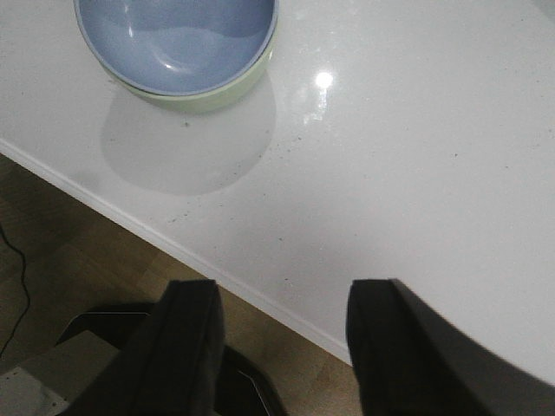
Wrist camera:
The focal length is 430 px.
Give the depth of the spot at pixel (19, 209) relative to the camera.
109.5 cm
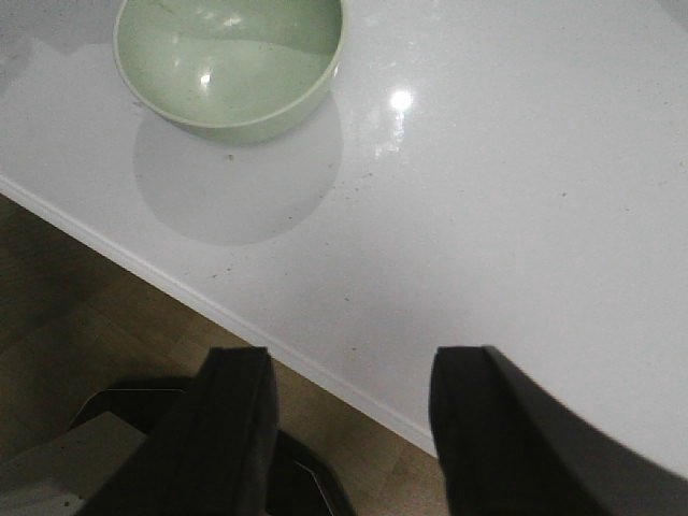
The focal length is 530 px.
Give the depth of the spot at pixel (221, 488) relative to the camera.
7.4 cm
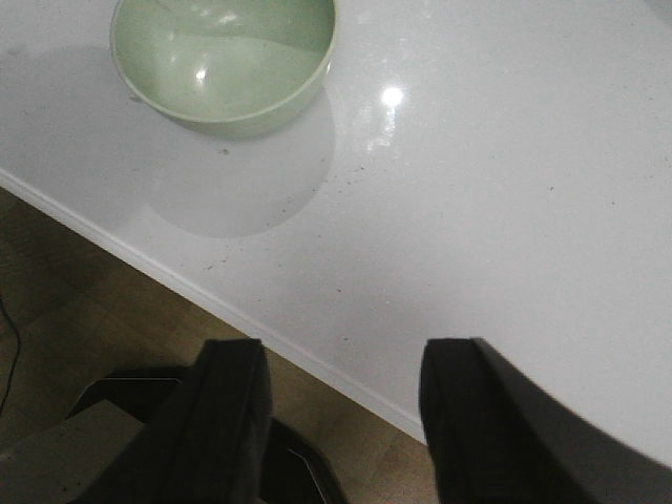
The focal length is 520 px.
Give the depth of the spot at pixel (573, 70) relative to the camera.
35.2 cm
